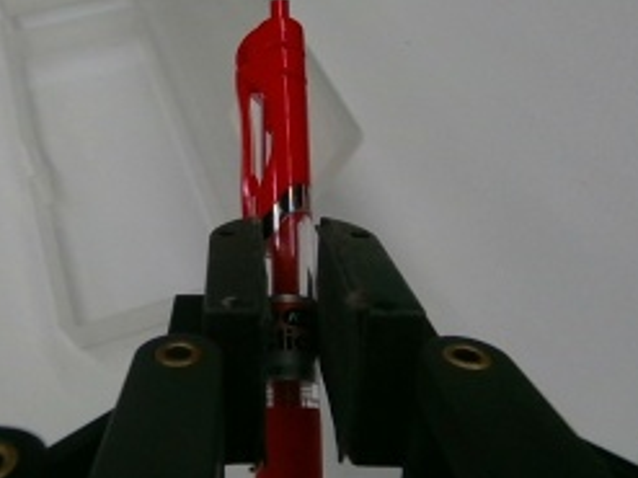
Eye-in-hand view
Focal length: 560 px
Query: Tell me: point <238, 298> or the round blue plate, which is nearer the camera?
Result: I'd need a view that shows the round blue plate, and this one doesn't.
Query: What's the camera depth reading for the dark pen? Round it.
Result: I'd need a view that shows the dark pen, and this one doesn't.
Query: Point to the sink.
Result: I can't spot any sink.
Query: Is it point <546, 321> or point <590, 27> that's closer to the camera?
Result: point <546, 321>
